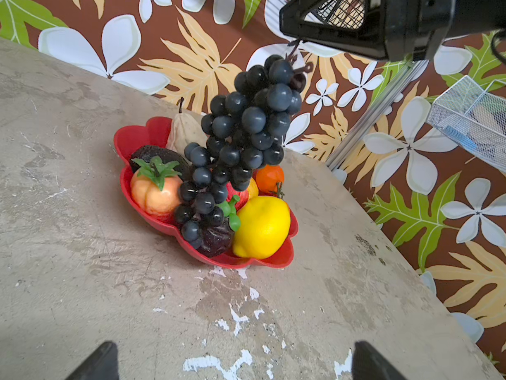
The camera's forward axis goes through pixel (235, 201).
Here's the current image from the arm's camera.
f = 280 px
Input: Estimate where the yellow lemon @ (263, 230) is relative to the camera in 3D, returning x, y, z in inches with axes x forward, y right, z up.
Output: (12.3, 1.2, -1.2)
